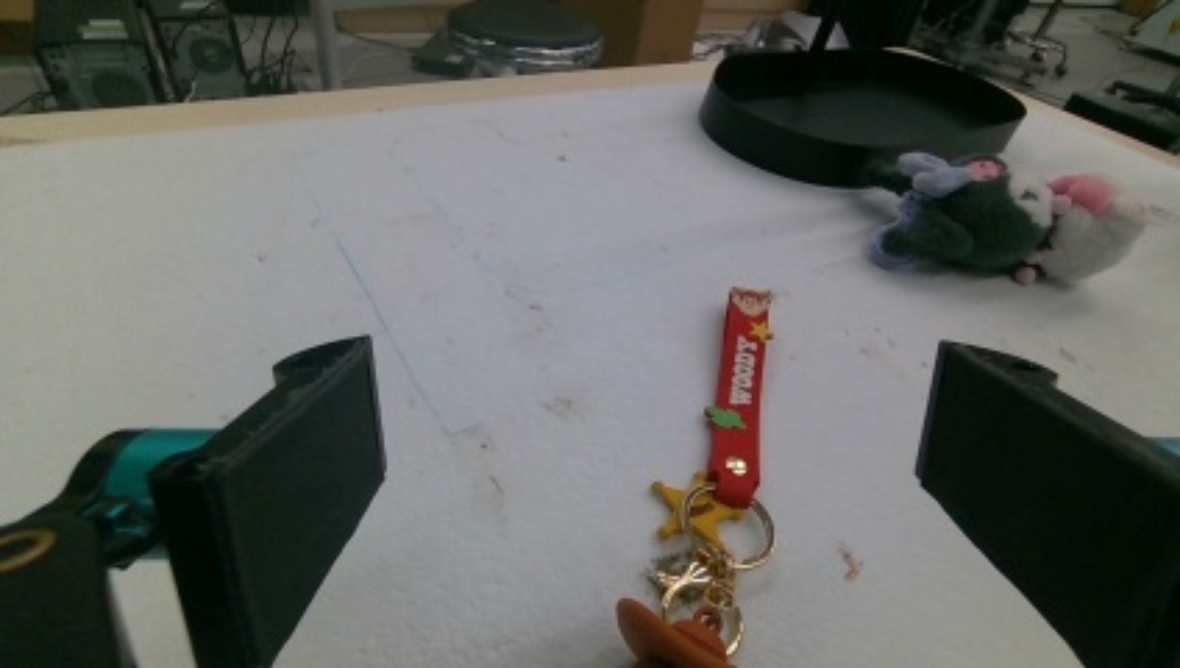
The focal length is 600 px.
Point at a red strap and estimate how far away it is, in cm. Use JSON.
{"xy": [736, 474], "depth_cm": 19.8}
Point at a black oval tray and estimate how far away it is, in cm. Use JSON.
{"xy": [814, 112], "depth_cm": 49.5}
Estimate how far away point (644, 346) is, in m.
0.25
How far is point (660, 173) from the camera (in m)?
0.37
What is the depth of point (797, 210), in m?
0.36
